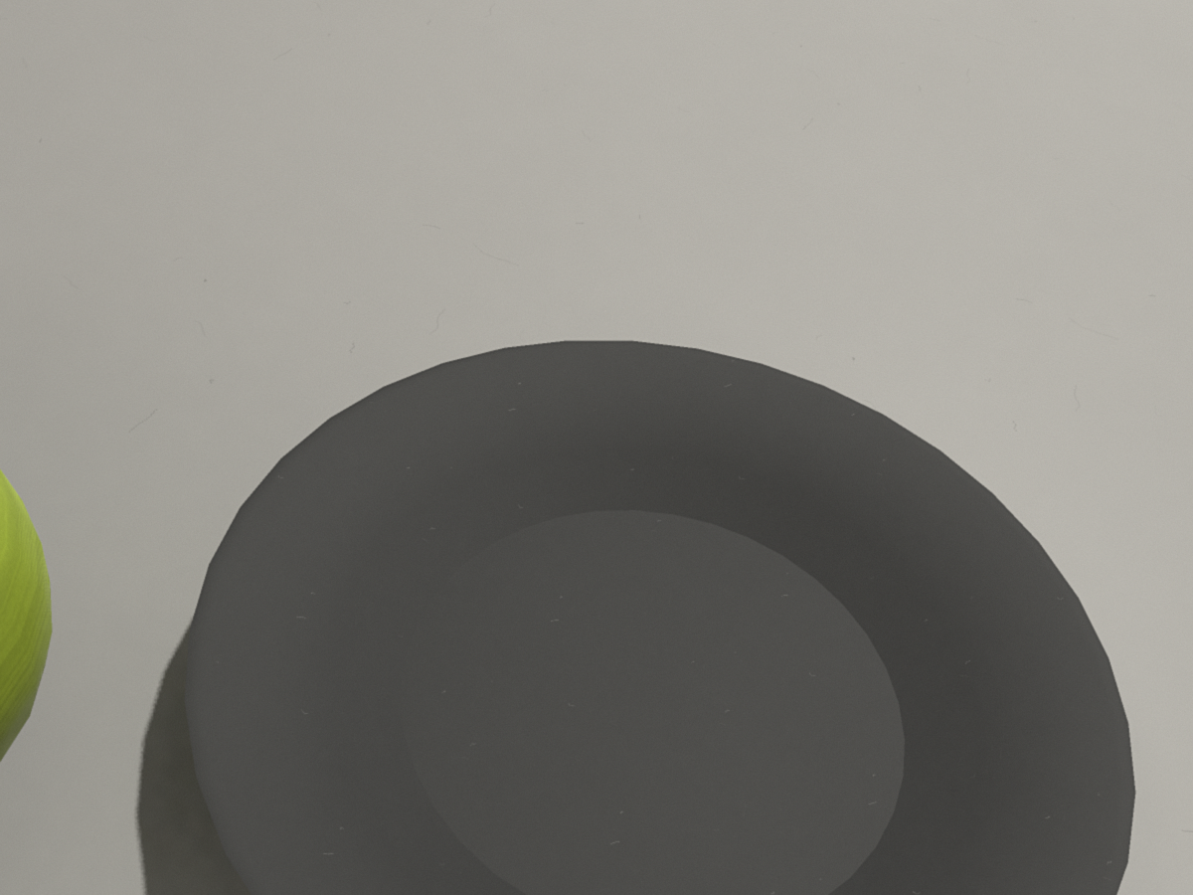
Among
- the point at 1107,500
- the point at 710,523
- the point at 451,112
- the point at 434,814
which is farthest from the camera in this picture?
the point at 451,112

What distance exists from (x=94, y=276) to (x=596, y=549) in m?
0.149

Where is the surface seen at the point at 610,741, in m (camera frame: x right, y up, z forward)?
(0.003, -0.056, 0.263)

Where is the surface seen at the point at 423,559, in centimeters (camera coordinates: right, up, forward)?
(-3.6, -2.3, 28.5)

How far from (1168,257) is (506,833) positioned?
28.6cm

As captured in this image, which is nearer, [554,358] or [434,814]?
[434,814]

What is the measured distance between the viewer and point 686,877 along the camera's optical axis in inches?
9.63

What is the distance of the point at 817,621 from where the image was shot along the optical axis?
291mm

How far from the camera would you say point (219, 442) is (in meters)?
0.310

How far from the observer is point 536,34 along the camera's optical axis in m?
0.464

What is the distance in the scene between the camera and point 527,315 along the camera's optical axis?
0.357 metres

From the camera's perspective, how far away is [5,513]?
0.713 feet

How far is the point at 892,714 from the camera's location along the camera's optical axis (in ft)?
0.906

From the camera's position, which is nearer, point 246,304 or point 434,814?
point 434,814

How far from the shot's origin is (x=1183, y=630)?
30.9 centimetres

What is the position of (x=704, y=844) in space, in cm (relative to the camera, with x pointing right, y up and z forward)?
(2.0, -7.2, 25.0)

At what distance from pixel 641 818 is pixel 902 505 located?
9.6cm

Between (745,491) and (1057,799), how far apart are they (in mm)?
94

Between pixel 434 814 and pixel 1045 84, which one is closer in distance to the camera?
pixel 434 814

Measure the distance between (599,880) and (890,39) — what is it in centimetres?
35.5

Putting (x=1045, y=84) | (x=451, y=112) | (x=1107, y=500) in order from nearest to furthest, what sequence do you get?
(x=1107, y=500) < (x=451, y=112) < (x=1045, y=84)

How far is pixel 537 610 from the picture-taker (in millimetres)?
283

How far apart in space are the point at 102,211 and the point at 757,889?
24.4cm
